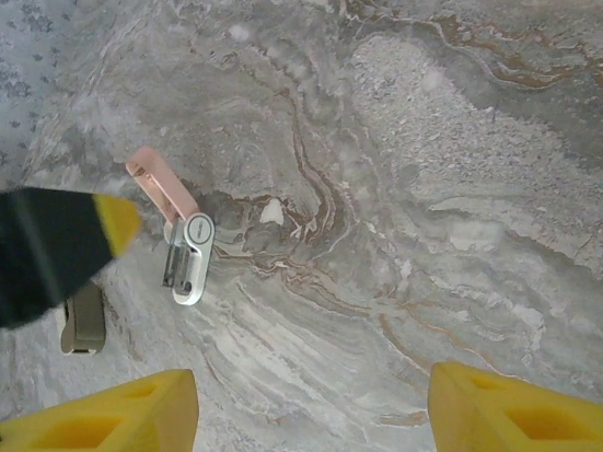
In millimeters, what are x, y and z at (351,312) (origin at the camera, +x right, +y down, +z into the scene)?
(27, 47, 231)

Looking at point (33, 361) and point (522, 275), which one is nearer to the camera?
point (522, 275)

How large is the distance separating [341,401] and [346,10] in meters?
0.250

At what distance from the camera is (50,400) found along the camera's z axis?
40.8 cm

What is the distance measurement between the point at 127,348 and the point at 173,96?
0.232 m

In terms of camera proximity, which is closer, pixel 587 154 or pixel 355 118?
pixel 587 154

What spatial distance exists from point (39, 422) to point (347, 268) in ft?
0.602

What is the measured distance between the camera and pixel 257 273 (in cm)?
28.2

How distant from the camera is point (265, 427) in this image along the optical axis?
0.810 feet

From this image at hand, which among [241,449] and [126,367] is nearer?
[241,449]

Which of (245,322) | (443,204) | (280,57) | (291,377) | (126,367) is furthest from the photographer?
(126,367)

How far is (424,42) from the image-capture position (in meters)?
0.245

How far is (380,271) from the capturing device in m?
0.226

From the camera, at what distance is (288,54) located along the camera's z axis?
1.045 feet

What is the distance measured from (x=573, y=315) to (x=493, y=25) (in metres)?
0.151

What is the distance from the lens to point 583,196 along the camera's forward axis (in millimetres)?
176

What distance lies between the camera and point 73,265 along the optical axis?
0.691 ft

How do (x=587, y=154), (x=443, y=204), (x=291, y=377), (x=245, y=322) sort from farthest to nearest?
(x=245, y=322), (x=291, y=377), (x=443, y=204), (x=587, y=154)

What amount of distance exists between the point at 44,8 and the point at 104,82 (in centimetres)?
30.4

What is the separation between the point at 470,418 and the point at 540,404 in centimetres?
1.2

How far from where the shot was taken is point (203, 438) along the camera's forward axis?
275mm

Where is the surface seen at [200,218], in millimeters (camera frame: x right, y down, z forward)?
(-73, -6, 310)

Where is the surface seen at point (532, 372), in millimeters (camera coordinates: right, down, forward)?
(94, 60, 172)
